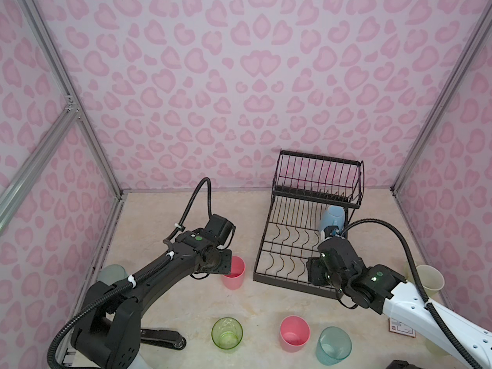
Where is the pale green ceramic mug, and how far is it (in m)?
(432, 280), 0.872 m
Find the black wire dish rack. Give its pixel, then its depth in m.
(316, 197), 0.870 m
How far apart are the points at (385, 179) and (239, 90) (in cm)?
72.9
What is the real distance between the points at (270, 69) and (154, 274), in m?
0.716
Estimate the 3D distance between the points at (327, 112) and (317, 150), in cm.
16.3
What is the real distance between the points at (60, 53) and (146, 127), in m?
0.310
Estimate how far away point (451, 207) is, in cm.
96.7
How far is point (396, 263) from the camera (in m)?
1.013
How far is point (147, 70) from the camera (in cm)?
89.5
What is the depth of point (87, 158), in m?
1.056
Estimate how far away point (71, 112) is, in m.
0.907
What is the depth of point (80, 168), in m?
1.008
